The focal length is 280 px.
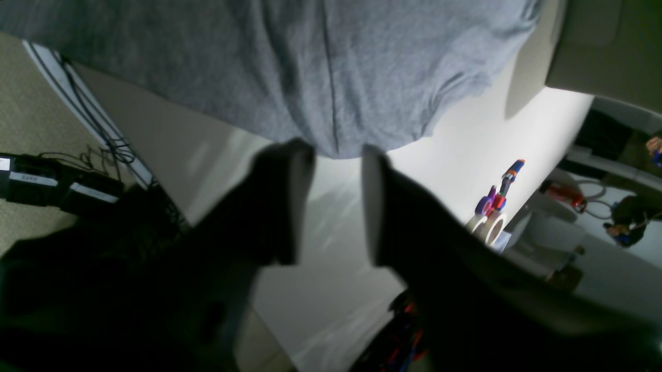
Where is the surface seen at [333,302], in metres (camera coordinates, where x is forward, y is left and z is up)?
(0.449, -0.004, -0.184)

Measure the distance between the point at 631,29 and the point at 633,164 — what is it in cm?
133.9

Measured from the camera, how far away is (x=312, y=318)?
425mm

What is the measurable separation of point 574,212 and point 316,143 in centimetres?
431.0

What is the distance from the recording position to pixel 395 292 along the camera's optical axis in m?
0.621

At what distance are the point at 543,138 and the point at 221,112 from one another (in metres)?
1.086

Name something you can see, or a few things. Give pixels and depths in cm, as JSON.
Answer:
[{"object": "T-shirt", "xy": [290, 77], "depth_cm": 21.6}]

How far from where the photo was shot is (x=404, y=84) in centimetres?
31.2

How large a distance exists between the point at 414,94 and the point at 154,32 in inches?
10.39

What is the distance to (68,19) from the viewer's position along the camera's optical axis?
0.129 m

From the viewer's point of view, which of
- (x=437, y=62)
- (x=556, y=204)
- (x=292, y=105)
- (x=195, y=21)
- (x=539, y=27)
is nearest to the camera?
(x=195, y=21)

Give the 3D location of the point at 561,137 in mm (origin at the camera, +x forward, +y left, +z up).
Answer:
(1179, -966, 207)

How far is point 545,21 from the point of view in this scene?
0.519 meters

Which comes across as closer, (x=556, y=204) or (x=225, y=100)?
(x=225, y=100)

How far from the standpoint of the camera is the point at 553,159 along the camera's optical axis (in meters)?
1.289

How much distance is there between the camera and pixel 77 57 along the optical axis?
0.137m

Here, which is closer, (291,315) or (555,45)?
(291,315)

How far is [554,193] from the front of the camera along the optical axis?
346.1 centimetres
